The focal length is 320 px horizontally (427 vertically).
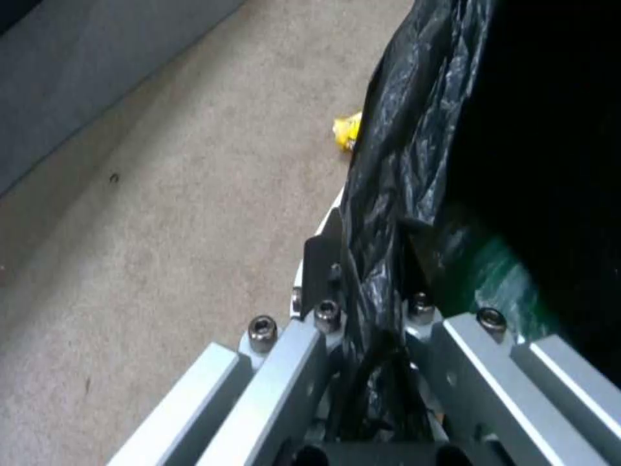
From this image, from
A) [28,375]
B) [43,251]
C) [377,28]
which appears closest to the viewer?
[28,375]

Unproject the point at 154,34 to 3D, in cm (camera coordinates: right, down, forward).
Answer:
(-29.0, -28.3, 58.6)

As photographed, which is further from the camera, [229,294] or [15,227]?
[15,227]

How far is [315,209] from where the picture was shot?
0.47 metres

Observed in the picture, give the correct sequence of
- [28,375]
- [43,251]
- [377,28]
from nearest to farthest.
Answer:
[28,375] < [43,251] < [377,28]

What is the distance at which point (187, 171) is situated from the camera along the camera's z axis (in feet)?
1.73

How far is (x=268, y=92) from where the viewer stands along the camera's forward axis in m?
0.57

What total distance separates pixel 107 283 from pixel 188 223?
0.453ft

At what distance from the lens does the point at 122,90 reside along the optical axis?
601mm

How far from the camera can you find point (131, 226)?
50.3 cm

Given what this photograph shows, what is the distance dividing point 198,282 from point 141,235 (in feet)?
0.40

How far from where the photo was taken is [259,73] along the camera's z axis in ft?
1.94

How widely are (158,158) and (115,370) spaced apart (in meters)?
0.27

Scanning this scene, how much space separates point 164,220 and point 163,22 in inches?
11.73

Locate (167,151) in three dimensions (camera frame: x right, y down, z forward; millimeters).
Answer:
(-247, -111, 549)

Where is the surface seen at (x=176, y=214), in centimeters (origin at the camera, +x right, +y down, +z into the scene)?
(-21.0, -2.5, 49.9)

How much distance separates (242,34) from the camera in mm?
642

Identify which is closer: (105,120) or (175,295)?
(175,295)

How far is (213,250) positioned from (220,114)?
0.20m

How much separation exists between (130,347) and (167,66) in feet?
1.38

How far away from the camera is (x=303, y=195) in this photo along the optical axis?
0.48m

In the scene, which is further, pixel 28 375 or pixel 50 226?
pixel 50 226

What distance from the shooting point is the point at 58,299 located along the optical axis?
0.48m
